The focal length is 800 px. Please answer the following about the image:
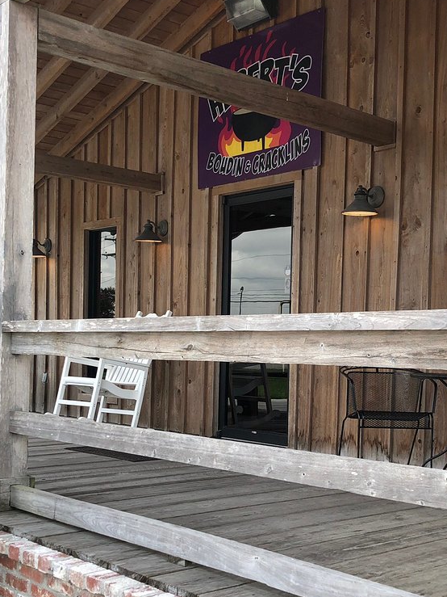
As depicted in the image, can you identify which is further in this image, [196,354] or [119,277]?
[119,277]

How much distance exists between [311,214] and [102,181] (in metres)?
1.96

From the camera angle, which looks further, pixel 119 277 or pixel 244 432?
pixel 119 277

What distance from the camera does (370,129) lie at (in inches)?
198

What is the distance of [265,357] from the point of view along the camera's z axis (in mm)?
2470

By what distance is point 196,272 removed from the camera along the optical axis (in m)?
6.65

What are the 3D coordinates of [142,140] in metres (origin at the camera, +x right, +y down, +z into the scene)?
(-0.73, -1.40, 7.35)

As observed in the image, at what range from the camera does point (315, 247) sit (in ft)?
18.6

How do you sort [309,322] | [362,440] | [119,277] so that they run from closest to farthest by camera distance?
1. [309,322]
2. [362,440]
3. [119,277]

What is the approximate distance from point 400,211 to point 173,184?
7.94 feet

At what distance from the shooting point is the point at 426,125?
5078 mm

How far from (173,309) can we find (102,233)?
1.52m

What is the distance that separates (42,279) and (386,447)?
4619 mm

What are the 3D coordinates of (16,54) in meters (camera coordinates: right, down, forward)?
(-0.89, -1.04, 3.56)

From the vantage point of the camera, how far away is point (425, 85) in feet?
16.8

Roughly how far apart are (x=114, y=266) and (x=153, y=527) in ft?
16.7

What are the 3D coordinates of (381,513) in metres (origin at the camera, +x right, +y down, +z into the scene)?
(0.69, 0.94, 3.45)

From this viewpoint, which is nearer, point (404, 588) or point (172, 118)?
point (404, 588)

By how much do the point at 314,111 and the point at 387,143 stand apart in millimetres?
818

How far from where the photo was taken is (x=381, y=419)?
468cm

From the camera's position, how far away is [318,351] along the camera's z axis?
232cm

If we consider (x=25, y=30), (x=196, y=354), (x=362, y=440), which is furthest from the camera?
(x=362, y=440)

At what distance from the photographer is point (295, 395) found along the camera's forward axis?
5.73m
